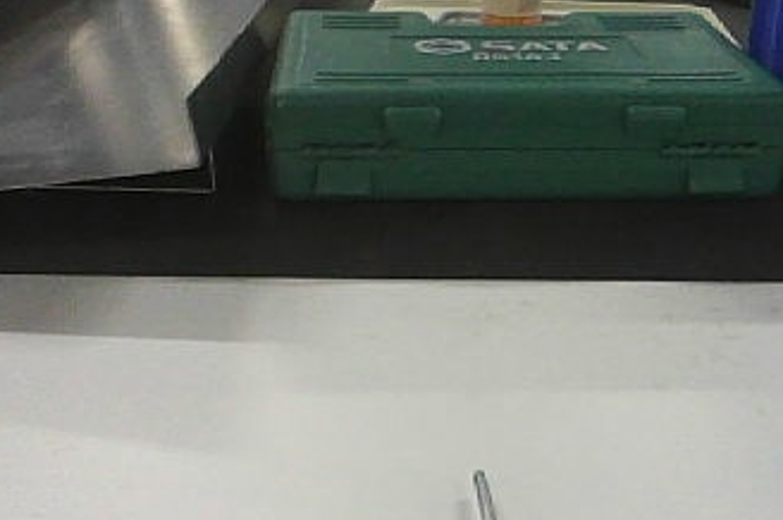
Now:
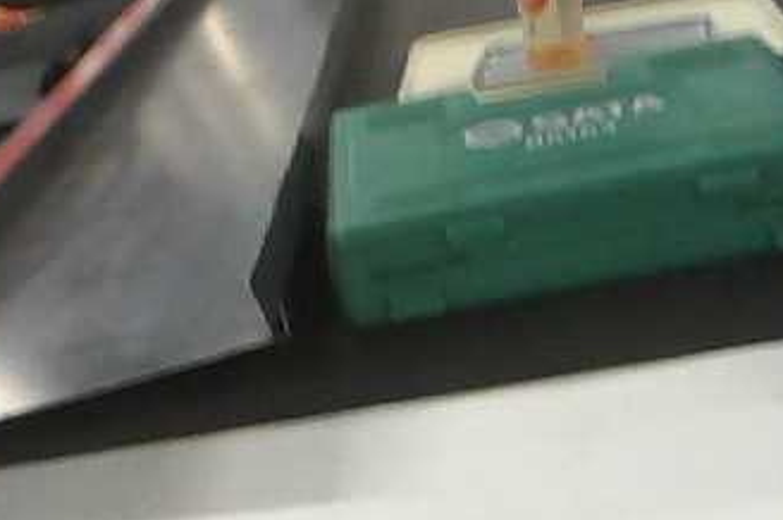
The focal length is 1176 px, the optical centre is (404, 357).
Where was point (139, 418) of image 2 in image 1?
[49, 248]
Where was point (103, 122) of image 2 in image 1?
[57, 10]
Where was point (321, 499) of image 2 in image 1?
[219, 335]
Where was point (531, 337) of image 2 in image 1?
[446, 234]
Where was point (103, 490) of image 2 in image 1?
[2, 302]
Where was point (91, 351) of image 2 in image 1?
[15, 162]
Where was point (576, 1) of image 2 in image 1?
out of view
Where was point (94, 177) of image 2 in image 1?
[39, 47]
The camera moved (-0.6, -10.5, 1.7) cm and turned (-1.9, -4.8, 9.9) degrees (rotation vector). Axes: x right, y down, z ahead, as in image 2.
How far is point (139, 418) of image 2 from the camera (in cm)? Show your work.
In image 1: (49, 248)
Lens distortion: small
Without the rotation = (49, 248) rotated by (1.9, 4.8, -9.9) degrees = (136, 265)
Shift in y = 265 - 418 = -153 px
Pixels from centre = 265 - 357 = -92 px
Depth = (focal length * move down - pixels from centre * move ahead) / shift = (1176 * (-10.5) - (-92) * 1.7) / (-153) = (-12348 - (-156.4)) / (-153) = -12191.6 / (-153) = 79.7 cm
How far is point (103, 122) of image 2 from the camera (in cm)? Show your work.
In image 1: (57, 10)
Lens distortion: small
Without the rotation = (57, 10) rotated by (1.9, 4.8, -9.9) degrees = (102, 32)
Shift in y = 32 - 122 = -90 px
Pixels from centre = 32 - 357 = -325 px
Depth = (focal length * move down - pixels from centre * move ahead) / shift = (1176 * (-10.5) - (-325) * 1.7) / (-90) = (-12348 - (-552.5)) / (-90) = -11795.5 / (-90) = 131.1 cm
